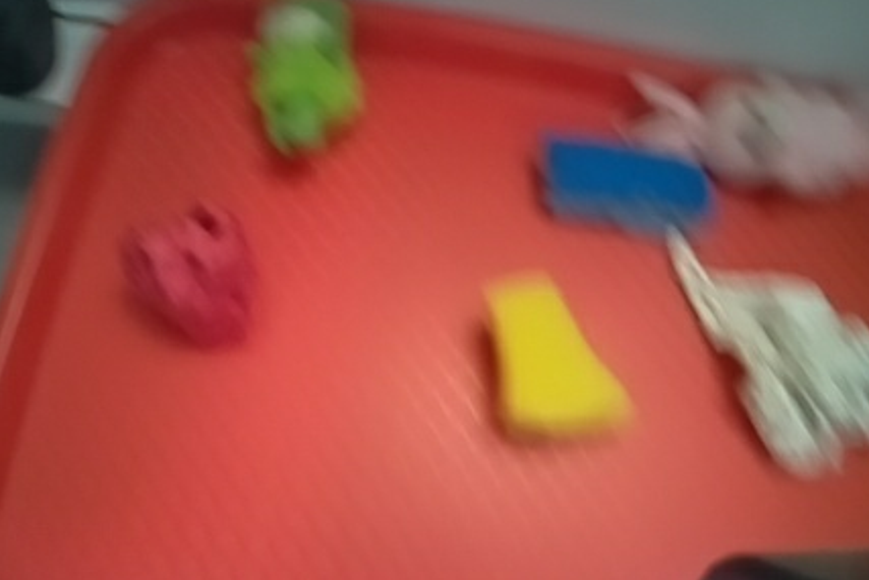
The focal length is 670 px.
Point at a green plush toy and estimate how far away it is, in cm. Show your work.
Pixel: (306, 92)
Endpoints: (251, 81), (354, 64)
Apparent span = √((354 - 251)² + (81 - 64)²) = 104 px
Actual span ≈ 4.2 cm
Distance from the camera = focal length × actual span / apparent span = 670 × 4.2 / 104 = 27.1 cm
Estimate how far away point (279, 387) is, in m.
0.256
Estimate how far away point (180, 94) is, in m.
0.283
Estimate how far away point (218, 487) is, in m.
0.245
